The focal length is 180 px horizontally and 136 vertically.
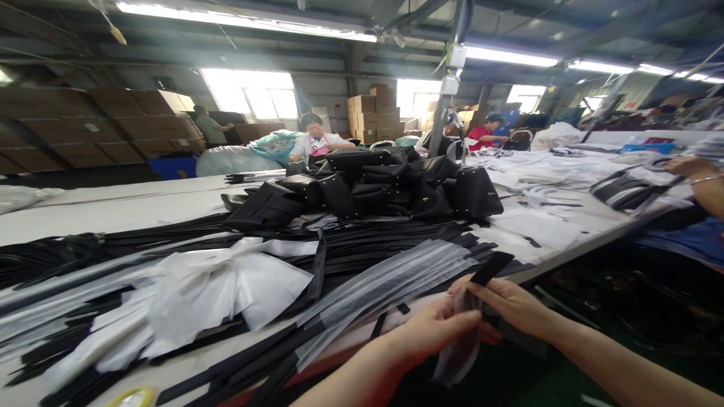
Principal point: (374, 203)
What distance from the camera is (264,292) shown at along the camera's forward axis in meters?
0.426

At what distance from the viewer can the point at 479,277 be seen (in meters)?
0.259

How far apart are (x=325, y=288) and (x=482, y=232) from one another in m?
0.618

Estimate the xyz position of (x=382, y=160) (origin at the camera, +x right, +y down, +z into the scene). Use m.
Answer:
(0.035, -0.245, 0.766)

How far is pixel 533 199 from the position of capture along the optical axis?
94.0cm

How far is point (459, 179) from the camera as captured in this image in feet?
2.634

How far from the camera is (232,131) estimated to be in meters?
3.391

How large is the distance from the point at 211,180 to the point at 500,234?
6.354 feet

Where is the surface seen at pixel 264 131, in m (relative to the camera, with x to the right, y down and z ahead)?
(-2.484, -2.126, 3.974)

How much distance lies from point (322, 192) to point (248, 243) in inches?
14.51

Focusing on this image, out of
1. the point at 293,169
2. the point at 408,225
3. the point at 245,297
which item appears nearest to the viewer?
the point at 245,297

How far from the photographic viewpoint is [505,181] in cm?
108.6

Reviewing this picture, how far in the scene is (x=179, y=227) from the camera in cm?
80.8

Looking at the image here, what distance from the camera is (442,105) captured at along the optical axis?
95.1 centimetres

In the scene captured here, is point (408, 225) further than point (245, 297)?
Yes

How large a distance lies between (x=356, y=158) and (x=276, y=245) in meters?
0.539

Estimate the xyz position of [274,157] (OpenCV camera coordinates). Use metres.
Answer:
(-1.437, -0.877, 2.530)

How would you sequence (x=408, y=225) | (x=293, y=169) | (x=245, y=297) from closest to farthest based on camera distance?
(x=245, y=297) → (x=408, y=225) → (x=293, y=169)

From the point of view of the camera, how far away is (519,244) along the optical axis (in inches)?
25.27

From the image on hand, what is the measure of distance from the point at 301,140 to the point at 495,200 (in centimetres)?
171.1

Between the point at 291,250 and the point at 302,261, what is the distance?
0.206 ft
